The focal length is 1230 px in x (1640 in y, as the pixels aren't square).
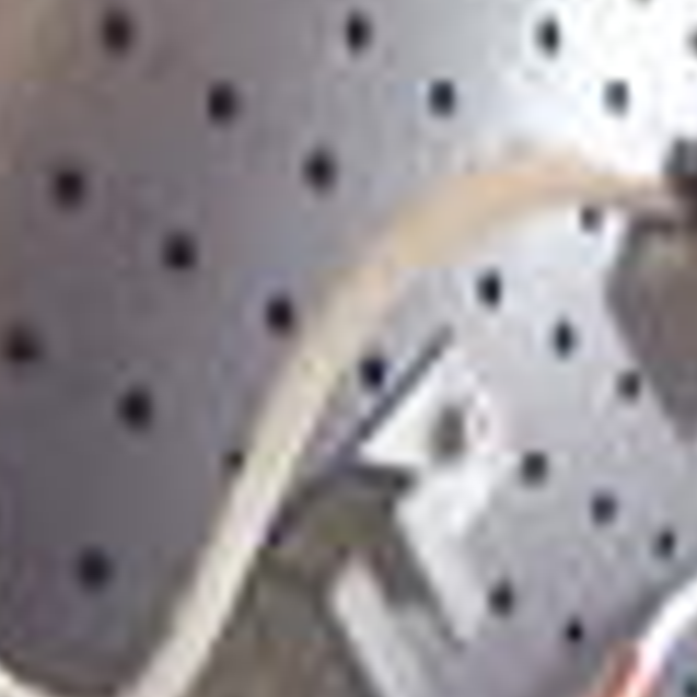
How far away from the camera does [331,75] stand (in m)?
0.257

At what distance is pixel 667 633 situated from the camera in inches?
12.16

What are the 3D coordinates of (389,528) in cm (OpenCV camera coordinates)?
(0.8, 2.7, 24.0)

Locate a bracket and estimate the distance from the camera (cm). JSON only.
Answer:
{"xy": [365, 609], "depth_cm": 23.1}

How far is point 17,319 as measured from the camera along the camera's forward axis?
222 millimetres

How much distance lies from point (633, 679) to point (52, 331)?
6.30 inches

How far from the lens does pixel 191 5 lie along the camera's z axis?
9.42 inches

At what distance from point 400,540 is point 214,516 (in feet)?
0.124

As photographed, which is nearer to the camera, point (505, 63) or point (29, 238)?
point (29, 238)

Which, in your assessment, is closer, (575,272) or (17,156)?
(17,156)

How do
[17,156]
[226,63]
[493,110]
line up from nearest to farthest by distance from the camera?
[17,156]
[226,63]
[493,110]

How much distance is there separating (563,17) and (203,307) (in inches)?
4.33

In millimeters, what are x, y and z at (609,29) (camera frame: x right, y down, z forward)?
(66, -61, 301)

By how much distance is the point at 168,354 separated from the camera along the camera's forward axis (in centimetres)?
23.9

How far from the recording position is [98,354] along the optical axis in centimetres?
23.1

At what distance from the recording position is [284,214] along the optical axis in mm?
252

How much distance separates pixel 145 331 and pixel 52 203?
0.026 meters

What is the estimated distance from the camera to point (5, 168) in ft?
0.723
